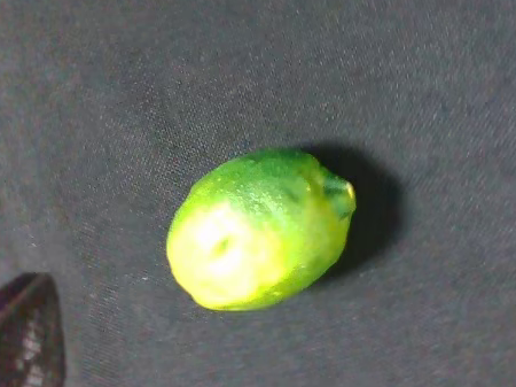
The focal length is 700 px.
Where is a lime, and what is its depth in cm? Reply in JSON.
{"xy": [259, 227], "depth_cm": 27.1}
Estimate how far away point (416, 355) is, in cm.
32.3
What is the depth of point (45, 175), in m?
0.353
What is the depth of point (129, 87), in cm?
33.9
